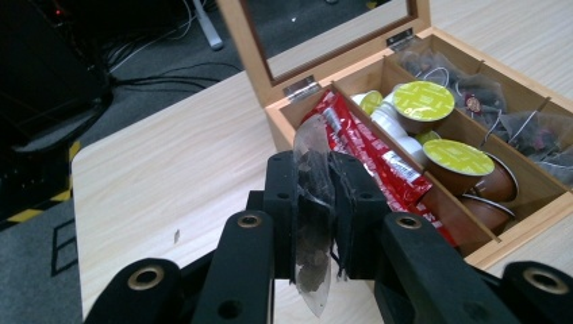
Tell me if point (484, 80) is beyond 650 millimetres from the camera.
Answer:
No
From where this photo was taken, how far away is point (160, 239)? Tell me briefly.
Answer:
Somewhere near 330 millimetres.
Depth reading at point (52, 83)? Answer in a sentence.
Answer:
It's 1378 millimetres away.
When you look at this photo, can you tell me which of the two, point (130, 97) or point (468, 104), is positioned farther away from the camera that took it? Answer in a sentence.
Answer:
Point (130, 97) is more distant.
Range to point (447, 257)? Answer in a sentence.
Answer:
The camera is 60 millimetres from point (447, 257).
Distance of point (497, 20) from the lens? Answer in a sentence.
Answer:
The camera is 449 millimetres from point (497, 20).
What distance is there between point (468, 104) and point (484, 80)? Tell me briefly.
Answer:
Just about 31 millimetres.
